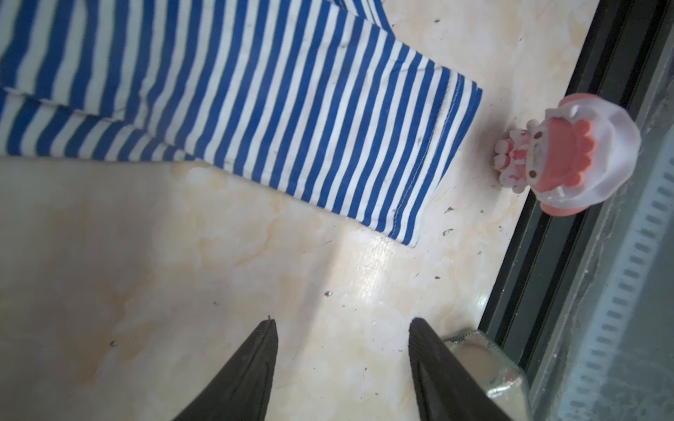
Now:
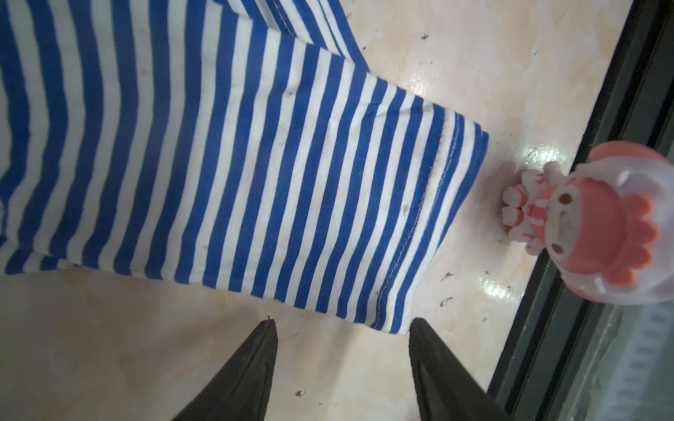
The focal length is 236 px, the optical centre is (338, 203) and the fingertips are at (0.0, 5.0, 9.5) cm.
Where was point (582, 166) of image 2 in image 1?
[550, 110]
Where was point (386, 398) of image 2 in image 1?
[396, 310]
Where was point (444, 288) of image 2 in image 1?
[446, 220]
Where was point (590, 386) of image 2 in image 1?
[571, 325]
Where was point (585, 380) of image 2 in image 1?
[566, 319]
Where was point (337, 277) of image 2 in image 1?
[365, 191]
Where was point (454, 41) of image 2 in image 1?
[458, 25]
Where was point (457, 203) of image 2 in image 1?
[458, 139]
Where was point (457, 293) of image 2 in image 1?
[457, 226]
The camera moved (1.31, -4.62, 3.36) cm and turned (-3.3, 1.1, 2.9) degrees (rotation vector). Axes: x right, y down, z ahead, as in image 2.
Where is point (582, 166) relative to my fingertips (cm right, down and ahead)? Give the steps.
In image 1: (550, 110)
Lens distortion: small
Without the rotation = (550, 110) rotated by (3.3, -1.1, -2.9) degrees = (542, 85)
Disparity in y = 85 - 166 = -81 px
Pixels from centre = 85 - 203 = -118 px
Depth = (focal length × move down - pixels from centre × move ahead) / disparity = (236 × (-4.62) - (-118) × 3.36) / (-81) = (-1090.32 - (-396.48)) / (-81) = -693.84 / (-81) = 8.6 cm
Right of the camera = (x - centre x) × depth / focal length = (582 - 338) × 8.6 / 236 = 8.9 cm
Down from the camera = (y - centre y) × depth / focal length = (166 - 203) × 8.6 / 236 = -1.3 cm
Offset = (right, down, depth) - fingertips = (8.9, -1.3, 8.6) - (0.0, 5.0, 9.5) = (8.9, -6.3, -0.9) cm
Between the fingers? no
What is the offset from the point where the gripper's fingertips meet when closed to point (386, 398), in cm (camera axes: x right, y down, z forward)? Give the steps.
In image 1: (396, 310)
Lens distortion: small
Without the rotation = (396, 310) rotated by (3.3, -1.1, -2.9) degrees = (395, 291)
Disparity in y = 291 - 398 = -107 px
Pixels from centre = 291 - 203 = 88 px
Depth = (focal length × move down - pixels from centre × move ahead) / disparity = (236 × (-4.62) - 88 × 3.36) / (-107) = (-1090.32 - 295.68) / (-107) = -1386 / (-107) = 13.0 cm
Right of the camera ≈ 2.6 cm
Down from the camera ≈ 10.1 cm
Offset = (right, down, depth) - fingertips = (2.6, 10.1, 13.0) - (0.0, 5.0, 9.5) = (2.6, 5.1, 3.5) cm
Between the fingers? no
